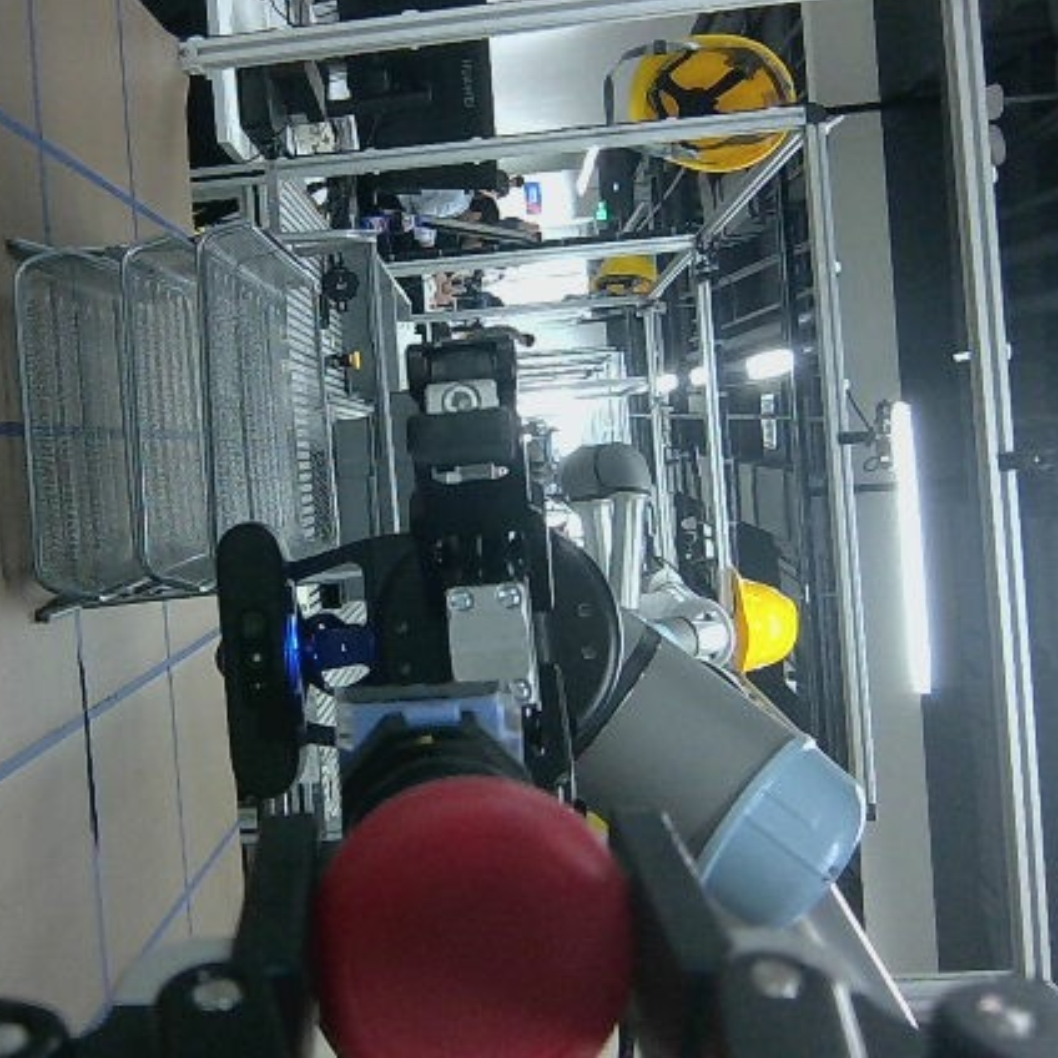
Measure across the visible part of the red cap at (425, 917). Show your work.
Actual size ≈ 3.3 cm
Opposite edges: (315, 917), (627, 917)
Apparent size = 627 - 315 = 312 px
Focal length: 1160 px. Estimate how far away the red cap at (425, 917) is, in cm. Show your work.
Distance = focal length · actual size / apparent size = 1160 · 3.3 / 312 = 12.3 cm
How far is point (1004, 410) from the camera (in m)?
1.292
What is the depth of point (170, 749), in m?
1.187
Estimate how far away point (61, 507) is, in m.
0.891
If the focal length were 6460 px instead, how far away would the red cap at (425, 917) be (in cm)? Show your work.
Distance = focal length · actual size / apparent size = 6460 · 3.3 / 312 = 68.3 cm
